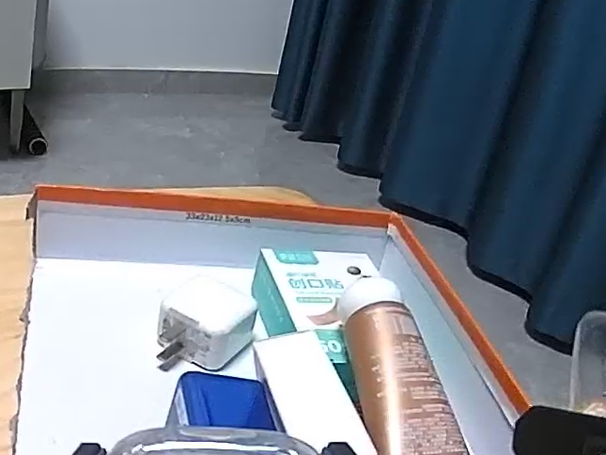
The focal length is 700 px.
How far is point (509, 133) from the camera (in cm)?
118.9
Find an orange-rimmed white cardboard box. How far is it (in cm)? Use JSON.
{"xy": [218, 205], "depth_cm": 40.8}
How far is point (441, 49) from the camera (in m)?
1.266
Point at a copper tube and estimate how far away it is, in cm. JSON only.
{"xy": [411, 402], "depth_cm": 29.0}
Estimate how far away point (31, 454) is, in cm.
28.3
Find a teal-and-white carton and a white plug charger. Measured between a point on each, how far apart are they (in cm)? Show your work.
Teal-and-white carton: at (312, 291), depth ≈ 36.5 cm
White plug charger: at (204, 332), depth ≈ 33.8 cm
Offset across the image ≈ 6.0 cm
Depth offset = 36.5 − 33.8 = 2.7 cm
Distance = √(offset across the image² + depth offset²) = √(6.0² + 2.7²) = 6.6 cm
